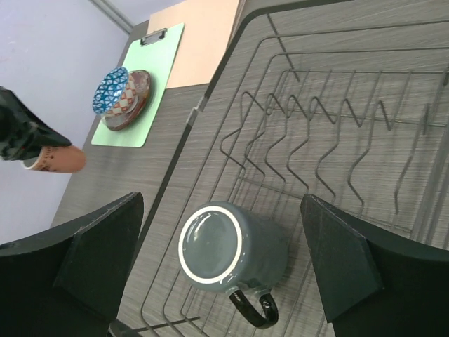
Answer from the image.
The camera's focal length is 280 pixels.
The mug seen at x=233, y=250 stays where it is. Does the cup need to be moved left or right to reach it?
right

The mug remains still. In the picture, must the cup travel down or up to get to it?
down

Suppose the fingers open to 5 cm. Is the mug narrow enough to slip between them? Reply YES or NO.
NO

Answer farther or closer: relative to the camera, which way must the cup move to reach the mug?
closer

